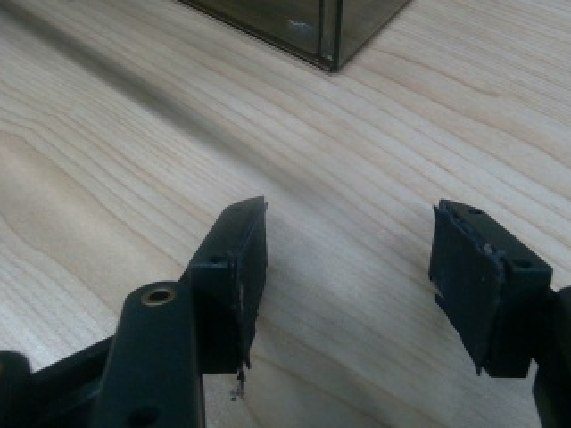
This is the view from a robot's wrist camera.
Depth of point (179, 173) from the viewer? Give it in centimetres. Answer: The depth is 13 centimetres.
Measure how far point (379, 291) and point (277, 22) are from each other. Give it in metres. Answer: I get 0.11 metres.
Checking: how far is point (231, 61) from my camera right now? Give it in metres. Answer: Point (231, 61) sits about 0.16 metres away.
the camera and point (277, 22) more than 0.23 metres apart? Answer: No.
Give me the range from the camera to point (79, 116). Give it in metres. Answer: Roughly 0.14 metres from the viewpoint.
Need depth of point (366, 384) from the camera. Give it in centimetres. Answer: It's 9 centimetres away.
